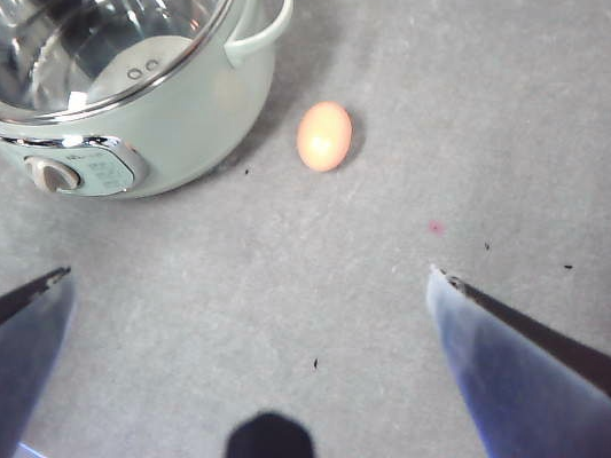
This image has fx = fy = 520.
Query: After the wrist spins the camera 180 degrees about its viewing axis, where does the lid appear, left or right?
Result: right
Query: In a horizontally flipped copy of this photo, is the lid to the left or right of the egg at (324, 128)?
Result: right
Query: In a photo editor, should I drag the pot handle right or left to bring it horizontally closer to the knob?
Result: left
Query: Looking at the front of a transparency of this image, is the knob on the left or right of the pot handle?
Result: left
